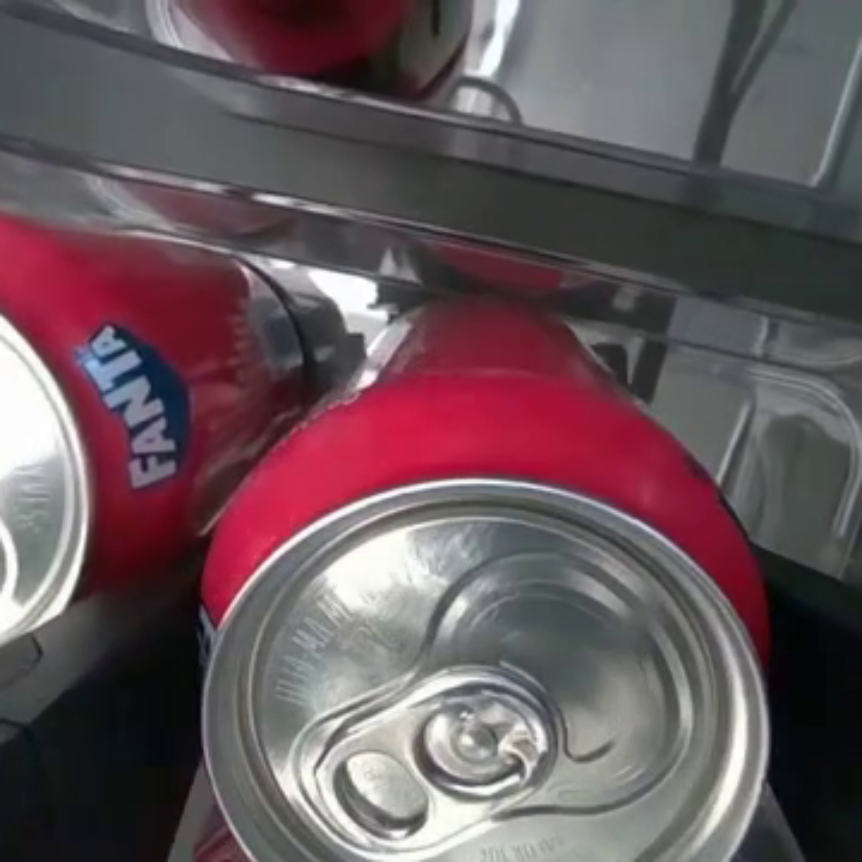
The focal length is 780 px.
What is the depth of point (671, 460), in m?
0.08
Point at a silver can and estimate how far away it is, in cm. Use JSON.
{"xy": [487, 702], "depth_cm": 6.9}
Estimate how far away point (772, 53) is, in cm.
19.1
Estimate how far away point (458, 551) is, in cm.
6.9
